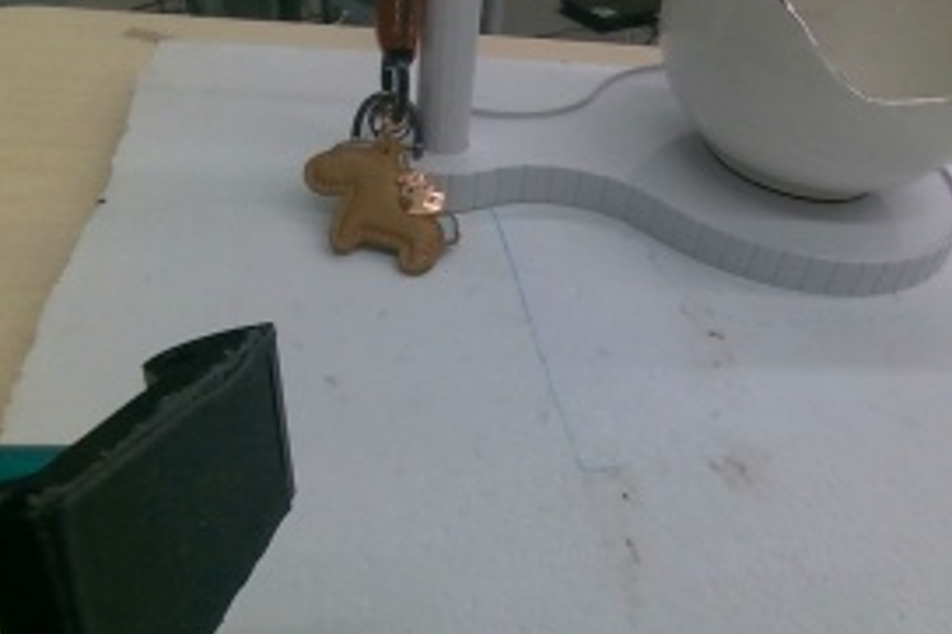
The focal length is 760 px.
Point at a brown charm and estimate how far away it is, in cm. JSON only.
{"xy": [390, 201], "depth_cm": 25.6}
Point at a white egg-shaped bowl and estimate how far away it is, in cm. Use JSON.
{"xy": [845, 40], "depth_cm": 33.6}
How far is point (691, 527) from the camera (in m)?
0.19
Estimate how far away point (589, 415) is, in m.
0.21
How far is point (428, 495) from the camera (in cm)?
18.6
